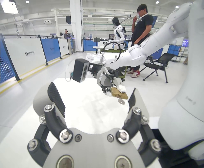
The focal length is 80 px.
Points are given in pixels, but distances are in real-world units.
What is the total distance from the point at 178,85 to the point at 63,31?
616.9 centimetres

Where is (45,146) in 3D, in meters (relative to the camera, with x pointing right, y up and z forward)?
(-0.045, -0.054, 0.063)

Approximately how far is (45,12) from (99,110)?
621.3cm

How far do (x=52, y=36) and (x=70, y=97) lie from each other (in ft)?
14.10

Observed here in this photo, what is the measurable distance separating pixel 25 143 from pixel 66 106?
0.734ft

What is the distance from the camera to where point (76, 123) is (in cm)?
35.2

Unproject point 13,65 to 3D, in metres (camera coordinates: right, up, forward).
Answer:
(-2.175, 0.515, 1.828)

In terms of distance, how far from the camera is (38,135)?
0.07m

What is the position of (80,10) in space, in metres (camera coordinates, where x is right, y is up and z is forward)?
(-0.815, 3.895, 3.737)

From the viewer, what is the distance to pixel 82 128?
0.33m

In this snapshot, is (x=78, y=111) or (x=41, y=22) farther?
(x=41, y=22)

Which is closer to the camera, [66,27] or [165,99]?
[165,99]

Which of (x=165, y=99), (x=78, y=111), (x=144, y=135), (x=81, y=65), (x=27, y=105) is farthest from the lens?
(x=165, y=99)

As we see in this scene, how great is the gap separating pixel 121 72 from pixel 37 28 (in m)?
5.47

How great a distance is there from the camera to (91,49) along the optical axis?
18.618ft

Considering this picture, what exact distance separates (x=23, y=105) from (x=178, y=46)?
682.6 cm

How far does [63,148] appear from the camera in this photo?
53 millimetres

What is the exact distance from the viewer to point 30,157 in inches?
8.88

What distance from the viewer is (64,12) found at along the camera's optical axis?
4.18 meters

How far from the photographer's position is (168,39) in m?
0.35

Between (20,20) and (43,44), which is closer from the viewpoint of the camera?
(43,44)

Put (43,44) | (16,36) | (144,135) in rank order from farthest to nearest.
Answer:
(43,44), (16,36), (144,135)

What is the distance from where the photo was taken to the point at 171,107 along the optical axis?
312 mm
